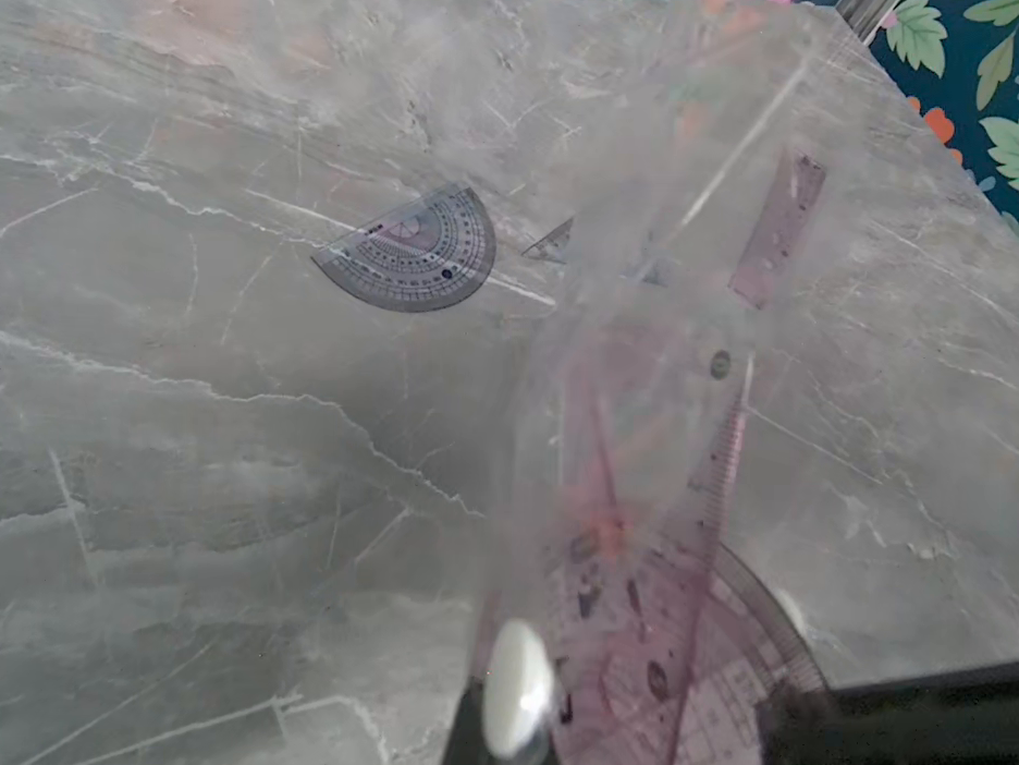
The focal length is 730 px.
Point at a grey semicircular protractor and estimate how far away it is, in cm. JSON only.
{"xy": [419, 258], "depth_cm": 36.0}
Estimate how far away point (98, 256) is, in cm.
30.5
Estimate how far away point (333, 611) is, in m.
0.260
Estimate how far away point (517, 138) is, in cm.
43.2
